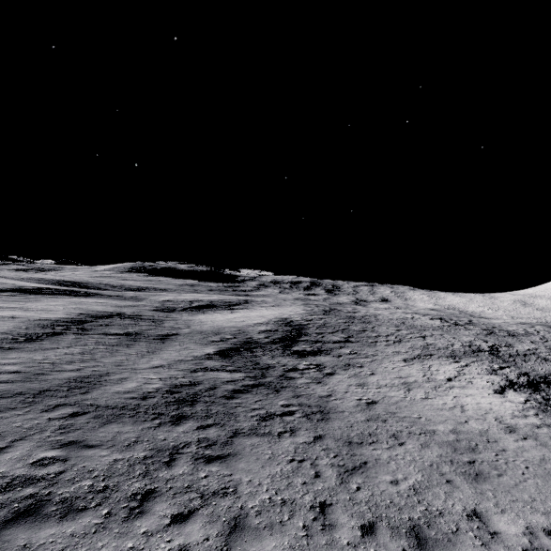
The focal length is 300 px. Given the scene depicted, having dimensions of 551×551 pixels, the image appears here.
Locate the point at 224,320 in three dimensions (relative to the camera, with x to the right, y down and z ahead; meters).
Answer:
(-5.82, 5.31, 34.15)

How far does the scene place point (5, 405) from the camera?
967 cm

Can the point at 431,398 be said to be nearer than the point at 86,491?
No

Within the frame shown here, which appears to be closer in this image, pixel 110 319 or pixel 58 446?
pixel 58 446

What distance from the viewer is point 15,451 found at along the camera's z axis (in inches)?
292

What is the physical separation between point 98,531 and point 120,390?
7500mm

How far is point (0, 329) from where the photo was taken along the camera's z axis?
18.9 meters

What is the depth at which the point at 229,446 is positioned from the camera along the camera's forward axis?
9257 millimetres

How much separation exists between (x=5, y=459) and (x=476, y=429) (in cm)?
1674

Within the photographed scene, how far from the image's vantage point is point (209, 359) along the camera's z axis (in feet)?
63.6

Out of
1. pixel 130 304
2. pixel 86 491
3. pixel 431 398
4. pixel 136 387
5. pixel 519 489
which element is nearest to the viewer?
pixel 86 491

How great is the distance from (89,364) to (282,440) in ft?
35.5

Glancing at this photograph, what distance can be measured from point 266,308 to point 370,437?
3632cm

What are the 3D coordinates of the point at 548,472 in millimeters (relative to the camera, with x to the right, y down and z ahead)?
(9355, 6806, 10240)

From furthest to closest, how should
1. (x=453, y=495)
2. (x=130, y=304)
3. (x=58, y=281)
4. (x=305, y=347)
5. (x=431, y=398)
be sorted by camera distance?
(x=58, y=281) > (x=130, y=304) > (x=305, y=347) > (x=431, y=398) > (x=453, y=495)

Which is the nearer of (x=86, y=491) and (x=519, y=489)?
(x=86, y=491)

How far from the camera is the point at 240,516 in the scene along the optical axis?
21.1ft

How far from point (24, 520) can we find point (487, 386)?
78.8 feet

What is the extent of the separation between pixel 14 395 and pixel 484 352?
1370 inches

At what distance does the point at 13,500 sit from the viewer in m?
5.88

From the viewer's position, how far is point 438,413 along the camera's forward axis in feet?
48.1

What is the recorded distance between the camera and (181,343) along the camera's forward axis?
894 inches

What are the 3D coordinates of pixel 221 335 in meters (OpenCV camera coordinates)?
(-4.81, 5.41, 26.22)
